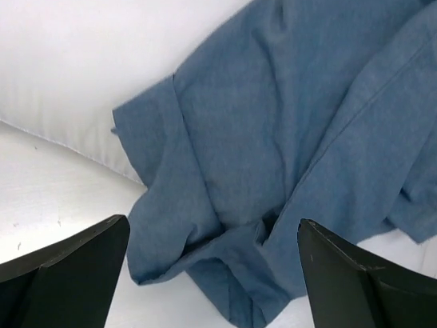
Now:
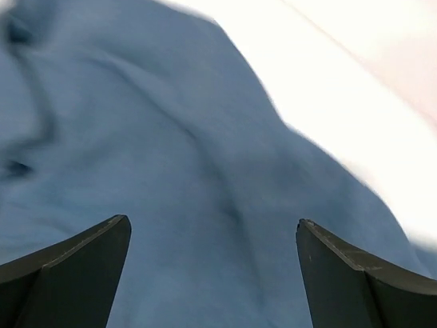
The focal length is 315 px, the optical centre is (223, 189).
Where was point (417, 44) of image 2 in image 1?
out of view
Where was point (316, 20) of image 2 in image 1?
out of view
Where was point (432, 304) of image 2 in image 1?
on the gripper
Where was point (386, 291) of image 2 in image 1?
on the gripper
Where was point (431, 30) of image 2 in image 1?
out of view
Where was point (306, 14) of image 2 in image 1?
out of view
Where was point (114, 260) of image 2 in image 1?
on the gripper
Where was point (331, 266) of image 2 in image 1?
on the gripper
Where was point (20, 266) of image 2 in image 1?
on the gripper
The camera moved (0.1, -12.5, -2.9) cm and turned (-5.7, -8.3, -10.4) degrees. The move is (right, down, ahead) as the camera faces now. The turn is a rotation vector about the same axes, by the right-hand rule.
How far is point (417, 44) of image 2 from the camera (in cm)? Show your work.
Match in image 1: out of view, so can't triangulate
Estimated depth ≈ 52.2 cm
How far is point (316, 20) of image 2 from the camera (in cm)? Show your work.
Match in image 1: out of view, so can't triangulate
Estimated depth ≈ 49.3 cm
